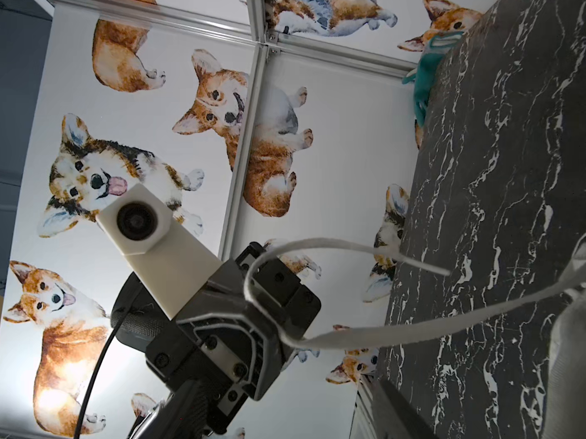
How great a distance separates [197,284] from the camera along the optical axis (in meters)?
0.189

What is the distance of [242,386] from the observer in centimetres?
17.6

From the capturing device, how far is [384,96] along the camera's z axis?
746 millimetres

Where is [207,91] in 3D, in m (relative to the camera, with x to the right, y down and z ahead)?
(-0.220, -0.302, 0.726)

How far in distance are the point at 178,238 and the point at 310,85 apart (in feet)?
2.130

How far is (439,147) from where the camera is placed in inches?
22.28

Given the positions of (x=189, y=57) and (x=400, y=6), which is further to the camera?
(x=189, y=57)

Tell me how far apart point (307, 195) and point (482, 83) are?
40.6cm

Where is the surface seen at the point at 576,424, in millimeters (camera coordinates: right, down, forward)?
(177, 120, 171)

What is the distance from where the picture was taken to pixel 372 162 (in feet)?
2.437

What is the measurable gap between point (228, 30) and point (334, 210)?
492mm

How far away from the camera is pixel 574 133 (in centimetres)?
29.9

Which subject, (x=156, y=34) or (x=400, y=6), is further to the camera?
(x=156, y=34)

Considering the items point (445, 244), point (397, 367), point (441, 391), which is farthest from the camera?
point (397, 367)

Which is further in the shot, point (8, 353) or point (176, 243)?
point (8, 353)

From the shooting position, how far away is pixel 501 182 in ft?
1.254

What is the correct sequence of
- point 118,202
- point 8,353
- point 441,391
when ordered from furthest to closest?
1. point 8,353
2. point 441,391
3. point 118,202

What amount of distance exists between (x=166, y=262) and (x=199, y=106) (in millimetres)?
635

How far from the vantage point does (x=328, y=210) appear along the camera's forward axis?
735 millimetres

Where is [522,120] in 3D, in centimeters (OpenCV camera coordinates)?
(29.5, -11.7, 37.0)

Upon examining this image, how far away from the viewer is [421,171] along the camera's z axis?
62.5 centimetres

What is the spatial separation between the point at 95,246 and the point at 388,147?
79.9cm

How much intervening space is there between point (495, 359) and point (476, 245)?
0.142 metres
